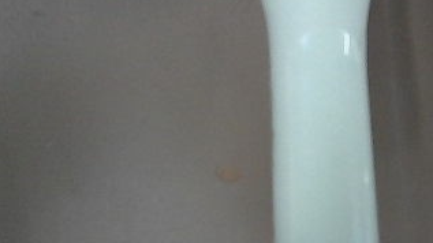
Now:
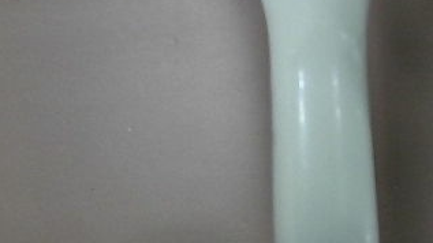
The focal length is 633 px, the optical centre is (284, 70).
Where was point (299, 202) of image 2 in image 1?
moved
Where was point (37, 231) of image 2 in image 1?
out of view
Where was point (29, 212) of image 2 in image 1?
out of view
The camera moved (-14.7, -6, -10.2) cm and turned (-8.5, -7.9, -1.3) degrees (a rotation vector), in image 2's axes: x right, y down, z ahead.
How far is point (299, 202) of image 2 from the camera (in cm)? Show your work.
In image 1: it moved, so can't triangulate
Depth: about 14.2 cm
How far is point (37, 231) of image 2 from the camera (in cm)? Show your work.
In image 1: out of view, so can't triangulate
Depth: about 40.3 cm
